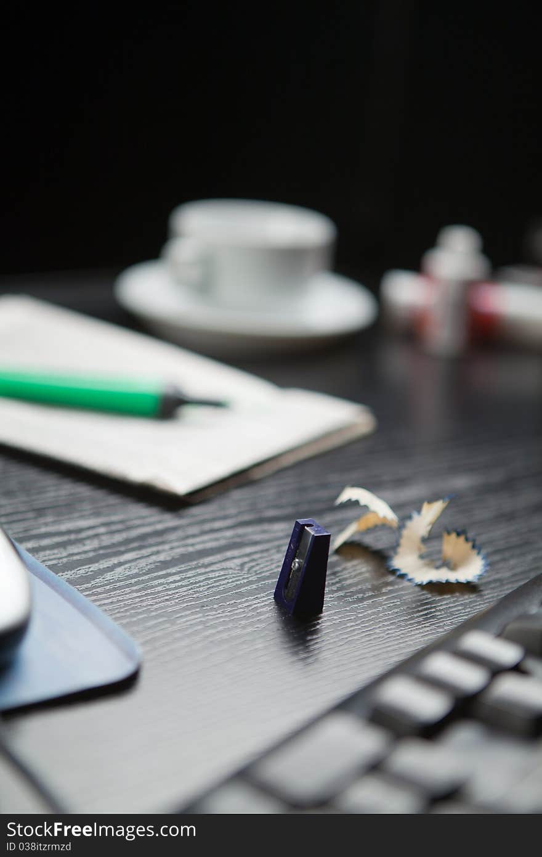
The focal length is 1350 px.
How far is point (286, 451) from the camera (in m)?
0.505
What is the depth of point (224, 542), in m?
0.440
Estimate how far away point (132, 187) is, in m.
0.886
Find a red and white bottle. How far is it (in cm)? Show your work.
Position in the image: (450, 289)
Edges: (440, 356), (461, 225)
Size in the image = √((461 − 440)² + (356 − 225)²) = 133 px
Actual size ≈ 6.7 cm
Distance from the camera = focal length × actual size / size in the image = 1350 × 6.7 / 133 = 68.0 cm
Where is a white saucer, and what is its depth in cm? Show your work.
Position in the image: (246, 327)
Edges: (120, 303), (372, 321)
Size in the image = √((372 − 120)² + (321 − 303)²) = 253 px
Actual size ≈ 12.2 cm
Distance from the camera = focal length × actual size / size in the image = 1350 × 12.2 / 253 = 65.1 cm
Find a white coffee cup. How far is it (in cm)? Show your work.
Position in the image: (247, 251)
Edges: (164, 250), (331, 251)
Size in the image = √((331 − 164)² + (251 − 250)²) = 167 px
Actual size ≈ 8.2 cm
Distance from the camera = focal length × actual size / size in the image = 1350 × 8.2 / 167 = 66.3 cm
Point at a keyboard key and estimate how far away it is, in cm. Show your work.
Position in the image: (322, 759)
Edges: (262, 785), (385, 732)
Size in the image = √((385 − 262)² + (785 − 732)²) = 134 px
Actual size ≈ 3.2 cm
Distance from the camera = focal length × actual size / size in the image = 1350 × 3.2 / 134 = 32.2 cm
